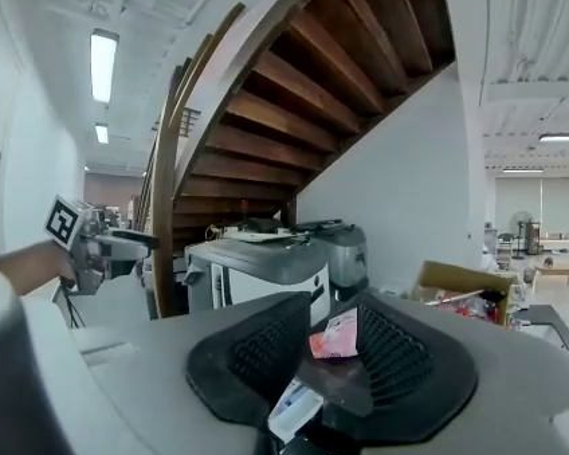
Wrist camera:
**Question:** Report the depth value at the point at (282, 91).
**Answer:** 40.8 in

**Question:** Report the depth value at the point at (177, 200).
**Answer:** 64.0 in

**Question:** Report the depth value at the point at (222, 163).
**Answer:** 59.4 in

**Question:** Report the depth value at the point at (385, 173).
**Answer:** 60.0 in

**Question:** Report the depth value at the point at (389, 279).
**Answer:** 64.0 in

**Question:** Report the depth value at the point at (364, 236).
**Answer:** 61.0 in

